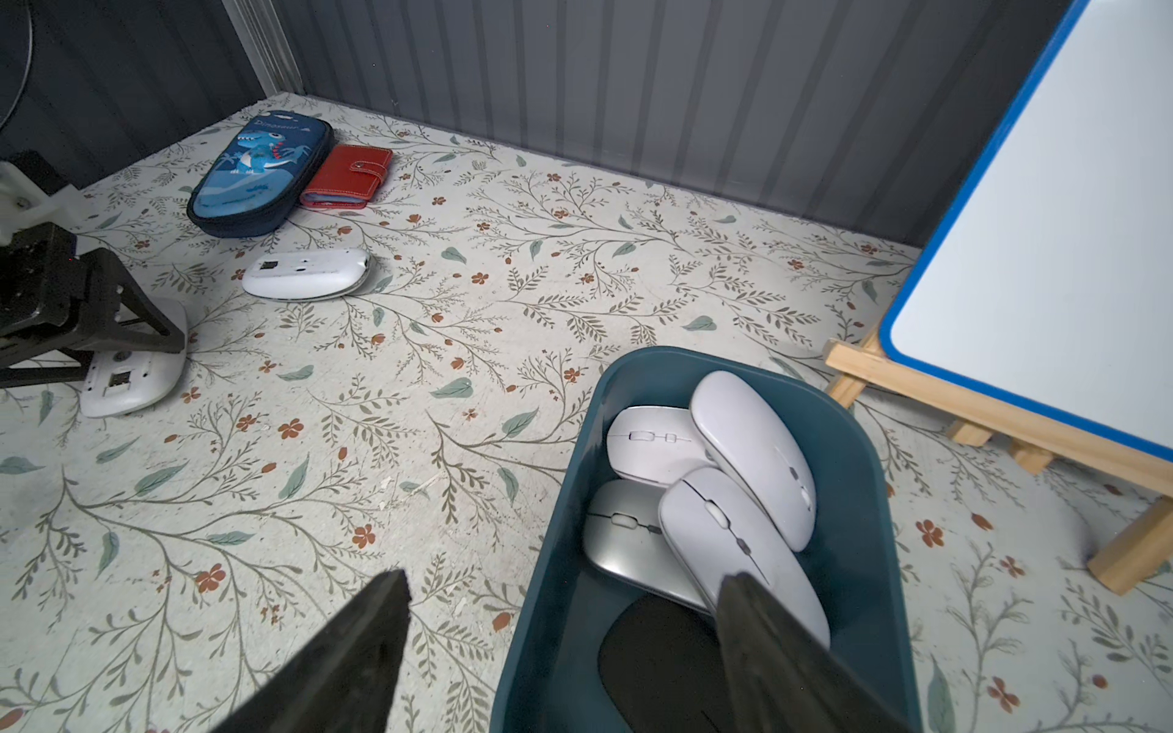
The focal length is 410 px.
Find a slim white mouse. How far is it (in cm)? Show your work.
Pixel: (751, 444)
Edges: (699, 383), (815, 517)
Apparent span = √((815 - 699)² + (517 - 383)²) = 177 px
Actual span ≈ 10.5 cm
Depth = focal length · actual span / apparent span = 410 · 10.5 / 177 = 24.3 cm
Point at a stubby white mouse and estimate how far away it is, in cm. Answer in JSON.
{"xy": [654, 438], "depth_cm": 27.9}
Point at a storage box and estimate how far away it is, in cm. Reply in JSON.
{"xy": [551, 696], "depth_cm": 21.7}
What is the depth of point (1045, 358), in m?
0.21
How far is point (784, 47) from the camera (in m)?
0.40
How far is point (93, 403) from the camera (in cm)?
30.3
